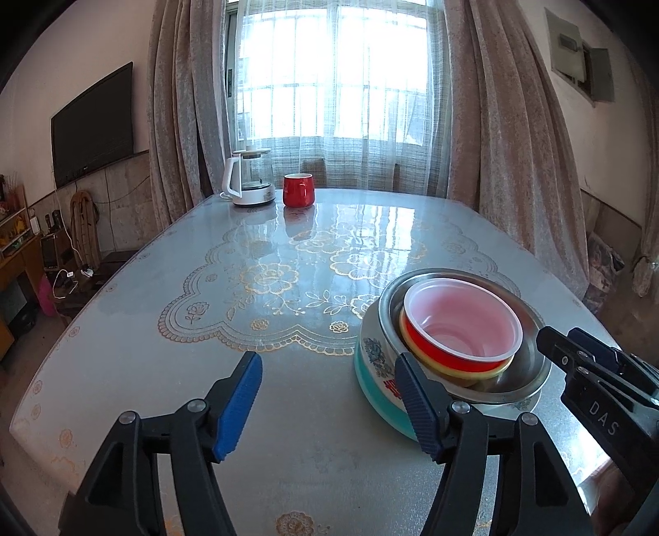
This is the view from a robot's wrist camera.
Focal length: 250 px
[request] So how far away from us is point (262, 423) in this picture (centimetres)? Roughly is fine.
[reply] Approx. 19 centimetres.
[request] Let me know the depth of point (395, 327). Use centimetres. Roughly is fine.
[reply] Approx. 20 centimetres.
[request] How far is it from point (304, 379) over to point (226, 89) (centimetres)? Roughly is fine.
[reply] Approx. 126 centimetres.
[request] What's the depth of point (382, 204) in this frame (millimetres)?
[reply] Approx. 723 millimetres.
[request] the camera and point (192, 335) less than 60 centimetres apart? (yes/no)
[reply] Yes.
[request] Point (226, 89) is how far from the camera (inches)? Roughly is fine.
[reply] Approx. 33 inches.
